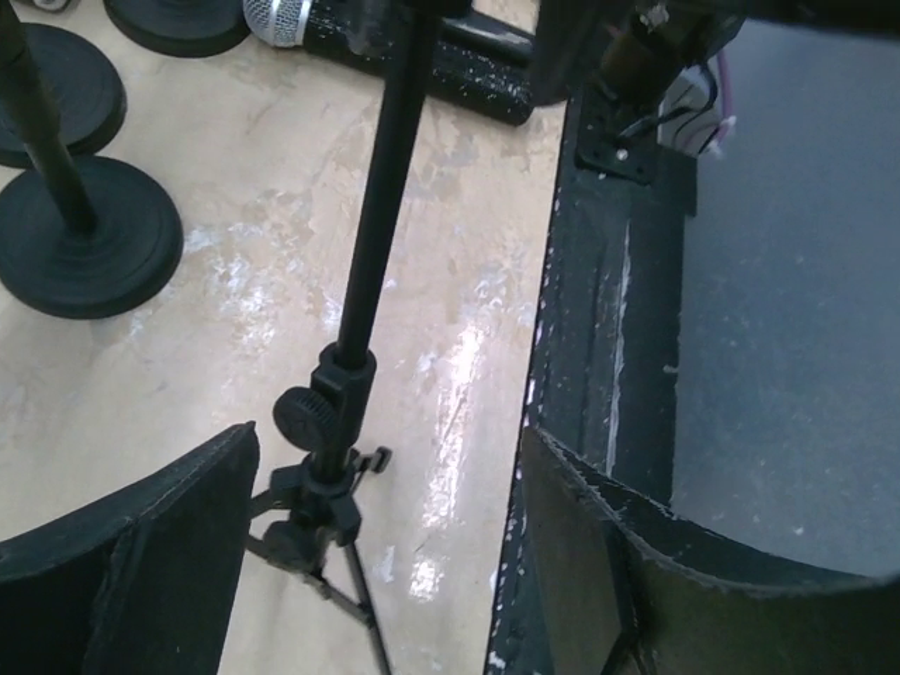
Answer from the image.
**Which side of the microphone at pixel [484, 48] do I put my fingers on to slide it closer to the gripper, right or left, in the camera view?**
right

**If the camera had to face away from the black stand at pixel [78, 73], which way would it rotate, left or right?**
right

